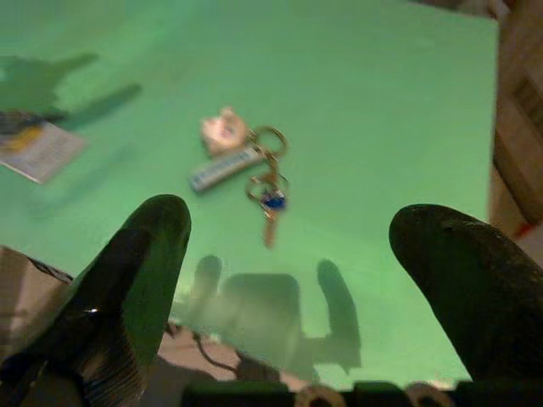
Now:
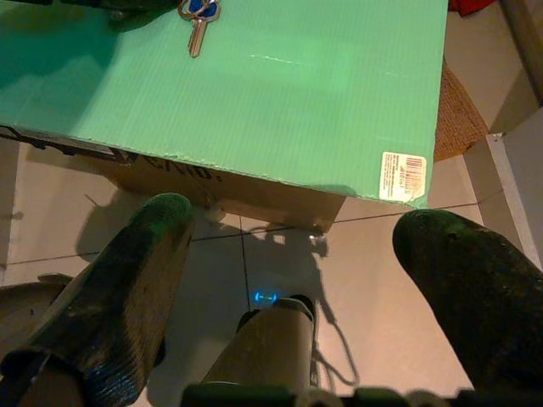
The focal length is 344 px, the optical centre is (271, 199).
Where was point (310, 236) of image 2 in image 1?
hidden
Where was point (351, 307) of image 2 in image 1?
out of view
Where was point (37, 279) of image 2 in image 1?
hidden
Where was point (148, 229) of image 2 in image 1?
on the gripper
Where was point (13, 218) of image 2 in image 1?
[15, 316]
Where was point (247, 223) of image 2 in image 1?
hidden
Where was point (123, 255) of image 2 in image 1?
on the gripper
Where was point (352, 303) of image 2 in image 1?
out of view
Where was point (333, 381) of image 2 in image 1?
out of view
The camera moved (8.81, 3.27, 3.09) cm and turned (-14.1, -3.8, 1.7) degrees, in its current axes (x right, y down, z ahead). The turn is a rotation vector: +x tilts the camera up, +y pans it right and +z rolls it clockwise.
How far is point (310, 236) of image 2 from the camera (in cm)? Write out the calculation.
In image 1: hidden, so can't triangulate
Depth ≈ 67.2 cm
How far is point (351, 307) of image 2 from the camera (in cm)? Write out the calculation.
In image 1: out of view, so can't triangulate
Depth ≈ 62.8 cm
